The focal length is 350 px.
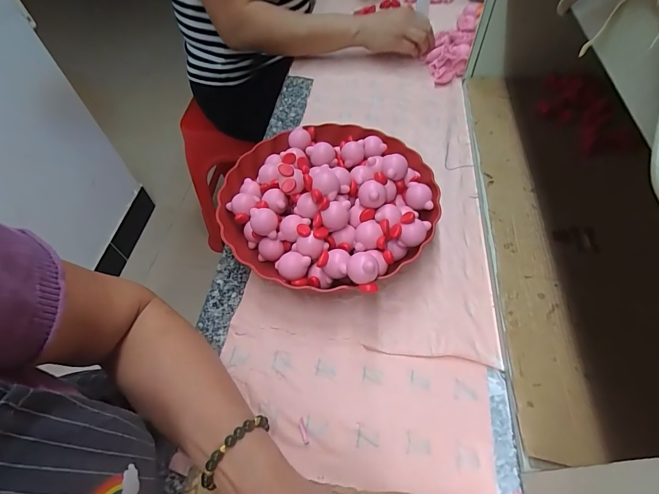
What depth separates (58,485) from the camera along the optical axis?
179 millimetres

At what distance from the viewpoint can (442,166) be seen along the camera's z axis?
0.494 metres

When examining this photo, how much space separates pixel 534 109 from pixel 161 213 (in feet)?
4.296

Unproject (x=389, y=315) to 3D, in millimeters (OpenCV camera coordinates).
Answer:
(62, 71, 364)

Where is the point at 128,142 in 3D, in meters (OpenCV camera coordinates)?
(-0.763, -0.396, 1.342)

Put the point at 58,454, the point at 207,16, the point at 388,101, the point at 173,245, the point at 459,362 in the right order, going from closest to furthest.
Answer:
the point at 58,454 < the point at 459,362 < the point at 388,101 < the point at 207,16 < the point at 173,245

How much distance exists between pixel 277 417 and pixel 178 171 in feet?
3.718

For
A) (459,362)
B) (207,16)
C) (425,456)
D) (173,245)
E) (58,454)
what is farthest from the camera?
(173,245)

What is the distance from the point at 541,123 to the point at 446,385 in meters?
0.417

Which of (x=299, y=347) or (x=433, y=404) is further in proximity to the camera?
(x=299, y=347)

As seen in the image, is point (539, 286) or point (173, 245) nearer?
point (539, 286)

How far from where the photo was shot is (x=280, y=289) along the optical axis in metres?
0.394

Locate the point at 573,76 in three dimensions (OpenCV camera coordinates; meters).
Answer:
(0.377, -0.263, 0.545)

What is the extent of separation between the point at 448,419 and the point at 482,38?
559 mm

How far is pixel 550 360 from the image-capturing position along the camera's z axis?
1.053ft

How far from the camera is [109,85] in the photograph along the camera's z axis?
4.160ft

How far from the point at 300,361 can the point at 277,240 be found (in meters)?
0.130

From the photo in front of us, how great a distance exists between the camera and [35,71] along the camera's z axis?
92.7cm

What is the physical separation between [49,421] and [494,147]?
53.7 centimetres

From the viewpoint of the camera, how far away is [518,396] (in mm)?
302

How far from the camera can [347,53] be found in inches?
26.15

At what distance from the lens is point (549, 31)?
529 millimetres

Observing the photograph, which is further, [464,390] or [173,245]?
[173,245]
